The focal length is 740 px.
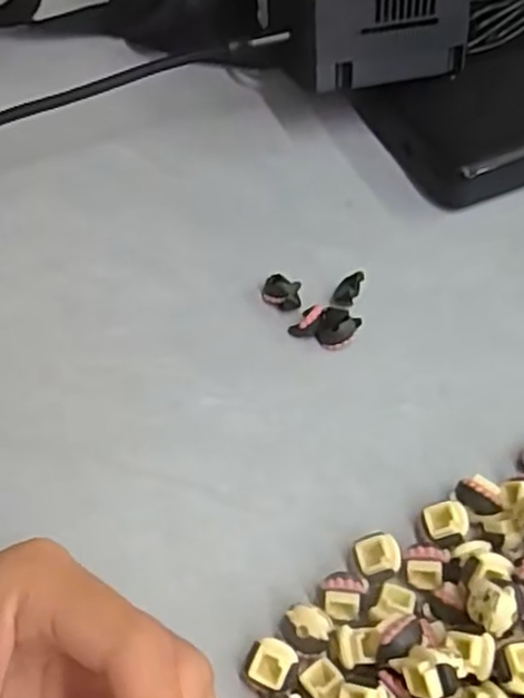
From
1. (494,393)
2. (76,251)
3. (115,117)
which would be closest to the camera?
(494,393)

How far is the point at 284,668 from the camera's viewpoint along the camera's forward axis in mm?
223

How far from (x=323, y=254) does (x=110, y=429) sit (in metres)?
0.125

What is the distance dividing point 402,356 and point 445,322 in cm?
2.7

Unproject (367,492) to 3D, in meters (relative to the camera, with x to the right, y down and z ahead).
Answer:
(0.039, 0.054, 0.273)

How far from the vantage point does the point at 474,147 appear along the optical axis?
359 mm

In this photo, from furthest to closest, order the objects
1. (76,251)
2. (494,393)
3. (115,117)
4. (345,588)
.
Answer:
(115,117)
(76,251)
(494,393)
(345,588)

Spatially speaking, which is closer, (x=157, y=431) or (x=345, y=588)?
(x=345, y=588)

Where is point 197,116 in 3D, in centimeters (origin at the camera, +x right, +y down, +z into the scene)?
(-3.4, -11.9, 39.5)

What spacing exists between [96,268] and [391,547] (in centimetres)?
17.7

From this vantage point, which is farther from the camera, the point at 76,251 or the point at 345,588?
the point at 76,251

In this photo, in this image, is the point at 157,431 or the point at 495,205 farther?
the point at 495,205

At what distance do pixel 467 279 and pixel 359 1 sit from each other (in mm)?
130

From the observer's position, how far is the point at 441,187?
0.357 meters

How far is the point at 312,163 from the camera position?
14.74 inches

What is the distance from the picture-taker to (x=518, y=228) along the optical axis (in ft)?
1.176

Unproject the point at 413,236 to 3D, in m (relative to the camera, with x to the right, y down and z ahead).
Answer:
(0.069, -0.050, 0.349)

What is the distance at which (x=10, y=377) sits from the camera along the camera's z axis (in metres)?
0.296

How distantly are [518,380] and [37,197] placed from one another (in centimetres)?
23.5

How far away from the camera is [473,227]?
1.173 feet

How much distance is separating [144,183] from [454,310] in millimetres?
157

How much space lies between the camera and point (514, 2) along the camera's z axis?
40.1cm

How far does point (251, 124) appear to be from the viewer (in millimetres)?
394
